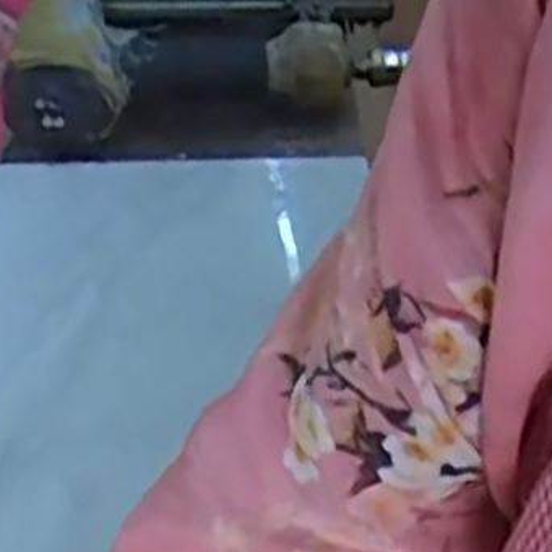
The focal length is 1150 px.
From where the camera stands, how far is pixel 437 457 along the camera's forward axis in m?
0.30

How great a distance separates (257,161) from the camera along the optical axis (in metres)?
0.64

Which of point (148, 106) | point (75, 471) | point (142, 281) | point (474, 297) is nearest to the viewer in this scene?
point (474, 297)

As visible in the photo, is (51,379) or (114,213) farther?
(114,213)

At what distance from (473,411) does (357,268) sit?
46 millimetres

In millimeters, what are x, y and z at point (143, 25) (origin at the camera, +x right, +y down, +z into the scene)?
(-81, -154, 699)

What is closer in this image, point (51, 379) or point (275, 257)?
point (51, 379)

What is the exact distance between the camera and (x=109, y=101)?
64.4 cm

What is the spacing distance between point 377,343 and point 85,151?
1.264ft

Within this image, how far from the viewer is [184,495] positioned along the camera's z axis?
333 millimetres

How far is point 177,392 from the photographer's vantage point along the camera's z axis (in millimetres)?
550

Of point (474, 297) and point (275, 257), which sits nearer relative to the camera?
point (474, 297)

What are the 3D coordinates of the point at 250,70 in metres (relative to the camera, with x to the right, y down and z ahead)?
(-0.015, -0.122, 0.679)

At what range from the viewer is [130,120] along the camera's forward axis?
65.4 cm

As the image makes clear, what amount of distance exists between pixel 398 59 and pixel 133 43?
0.15m

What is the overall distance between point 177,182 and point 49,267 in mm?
91

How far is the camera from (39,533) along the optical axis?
495mm

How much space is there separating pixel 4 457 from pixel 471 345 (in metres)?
0.30

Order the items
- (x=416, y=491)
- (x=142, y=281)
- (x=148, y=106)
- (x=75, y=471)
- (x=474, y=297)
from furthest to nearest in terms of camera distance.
1. (x=148, y=106)
2. (x=142, y=281)
3. (x=75, y=471)
4. (x=416, y=491)
5. (x=474, y=297)

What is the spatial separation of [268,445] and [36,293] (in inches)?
10.79

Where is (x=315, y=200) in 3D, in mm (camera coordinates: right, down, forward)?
(22, -41, 628)

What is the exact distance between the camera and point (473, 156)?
0.26 meters

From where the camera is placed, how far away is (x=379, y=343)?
29.2cm
